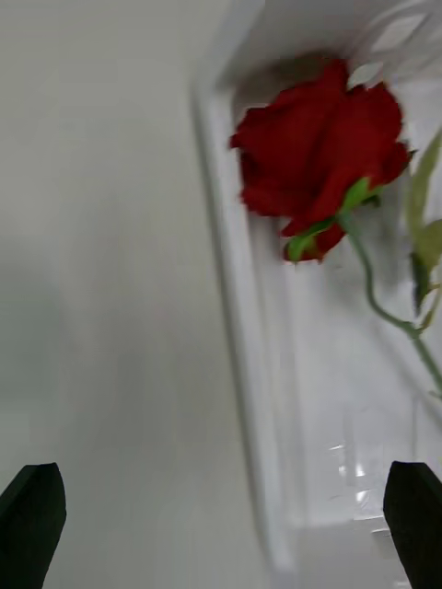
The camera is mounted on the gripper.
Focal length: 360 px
Roughly how far is point (22, 137) from point (131, 17) in the actual scene? (in cm) Digits only.
=> 10
Quick one: depth of point (348, 375)? (in cm) Digits only.
=> 26
Tell me how far into the scene point (22, 137) sits, measured from the camera. (in cm) Digits only.
=> 23
i need the depth for point (239, 246)
(in cm) Digits only.
=> 21
Point (131, 17) or point (152, 433): which one is nearer the camera?
=> point (131, 17)
What's the camera's distance to point (205, 455)? (in cm) Digits only.
=> 29
How far is point (105, 238) from me, looking through this camera? (in cm) Digits only.
=> 25
